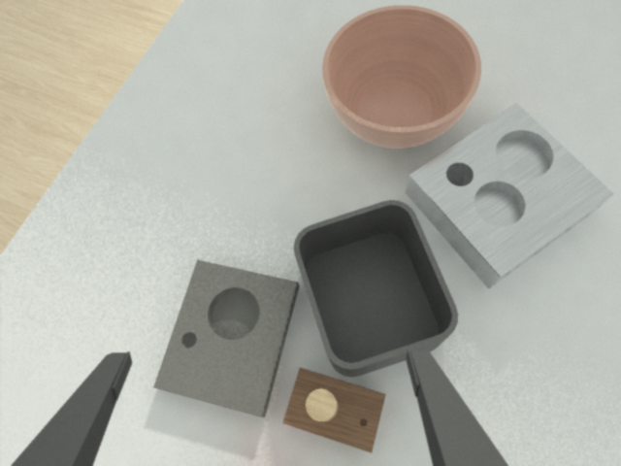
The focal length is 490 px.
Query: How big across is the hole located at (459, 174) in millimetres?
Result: 23 millimeters
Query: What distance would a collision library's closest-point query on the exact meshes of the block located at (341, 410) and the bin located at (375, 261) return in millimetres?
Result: 5 millimeters
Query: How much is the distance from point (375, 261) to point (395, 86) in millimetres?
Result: 186 millimeters
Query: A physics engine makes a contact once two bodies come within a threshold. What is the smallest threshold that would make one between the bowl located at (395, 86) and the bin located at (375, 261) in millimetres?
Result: 58 millimeters
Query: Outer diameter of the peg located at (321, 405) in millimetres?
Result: 22 millimeters
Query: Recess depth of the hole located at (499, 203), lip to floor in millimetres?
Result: 14 millimeters
